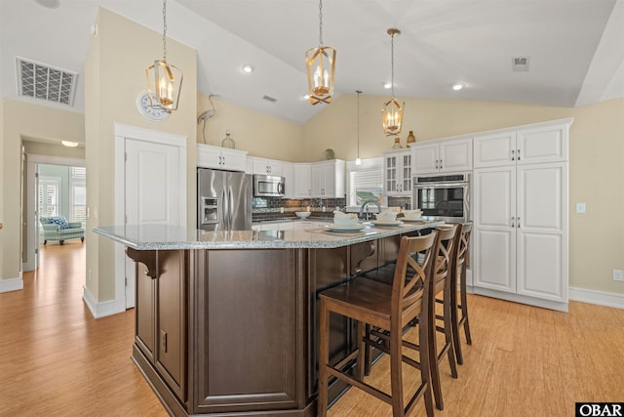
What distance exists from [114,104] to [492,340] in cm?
462

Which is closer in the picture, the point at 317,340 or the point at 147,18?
the point at 317,340

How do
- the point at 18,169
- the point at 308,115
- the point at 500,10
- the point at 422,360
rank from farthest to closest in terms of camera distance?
the point at 308,115 > the point at 18,169 > the point at 500,10 > the point at 422,360

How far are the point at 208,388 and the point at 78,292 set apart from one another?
3753 millimetres

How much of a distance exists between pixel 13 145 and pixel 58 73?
4.25ft

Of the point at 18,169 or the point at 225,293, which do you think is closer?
the point at 225,293

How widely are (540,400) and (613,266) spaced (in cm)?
290

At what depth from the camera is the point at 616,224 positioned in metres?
3.57

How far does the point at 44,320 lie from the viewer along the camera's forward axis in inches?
124

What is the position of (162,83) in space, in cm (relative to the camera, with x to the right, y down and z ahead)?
(-114, -95, 222)

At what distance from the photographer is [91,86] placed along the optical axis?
3.52 metres

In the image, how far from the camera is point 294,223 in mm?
6211

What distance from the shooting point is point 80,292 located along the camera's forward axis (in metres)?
4.15

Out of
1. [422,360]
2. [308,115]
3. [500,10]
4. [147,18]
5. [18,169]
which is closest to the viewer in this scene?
[422,360]

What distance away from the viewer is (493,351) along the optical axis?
2.50 meters

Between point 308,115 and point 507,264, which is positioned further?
point 308,115

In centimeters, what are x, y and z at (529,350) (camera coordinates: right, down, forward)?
(189, 123, 252)

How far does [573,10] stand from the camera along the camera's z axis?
2.03 metres

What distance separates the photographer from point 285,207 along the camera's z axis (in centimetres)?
664

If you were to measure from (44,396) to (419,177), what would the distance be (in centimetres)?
466

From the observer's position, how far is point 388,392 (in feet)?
6.38

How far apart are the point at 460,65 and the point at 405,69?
0.70 meters

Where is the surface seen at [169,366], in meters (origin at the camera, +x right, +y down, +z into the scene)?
(-0.88, 0.97, 1.79)
